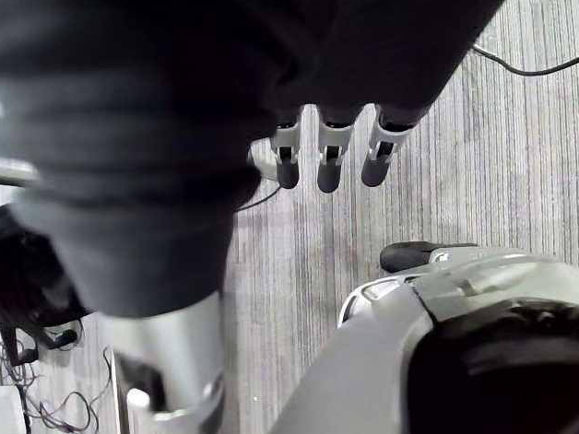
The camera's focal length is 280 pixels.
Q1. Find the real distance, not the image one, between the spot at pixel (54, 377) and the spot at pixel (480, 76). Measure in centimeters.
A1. I'd say 151.0 cm.

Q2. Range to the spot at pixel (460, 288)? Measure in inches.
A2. Around 6.6 in.

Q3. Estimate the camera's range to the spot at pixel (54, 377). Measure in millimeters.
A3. The depth is 941 mm.

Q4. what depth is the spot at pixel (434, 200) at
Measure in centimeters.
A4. I'd estimate 54.8 cm.

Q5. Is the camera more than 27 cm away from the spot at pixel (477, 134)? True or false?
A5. True

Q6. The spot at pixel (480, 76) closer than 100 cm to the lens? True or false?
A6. True

